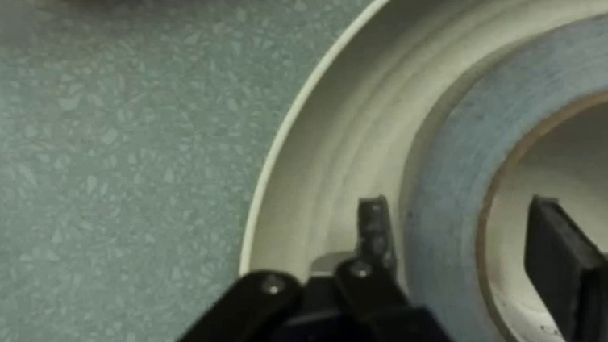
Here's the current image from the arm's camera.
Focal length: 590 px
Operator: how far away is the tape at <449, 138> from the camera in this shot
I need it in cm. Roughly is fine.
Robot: Maybe 15 centimeters.
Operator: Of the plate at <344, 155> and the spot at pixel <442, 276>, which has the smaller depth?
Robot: The spot at pixel <442, 276>.
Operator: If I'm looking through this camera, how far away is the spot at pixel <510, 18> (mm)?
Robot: Roughly 177 millimeters.
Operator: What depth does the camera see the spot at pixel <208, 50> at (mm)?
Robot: 207 millimeters or so.
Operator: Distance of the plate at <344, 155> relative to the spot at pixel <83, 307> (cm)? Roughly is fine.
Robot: About 12 centimeters apart.
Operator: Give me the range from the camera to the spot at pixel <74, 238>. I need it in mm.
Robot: Its depth is about 226 millimeters.
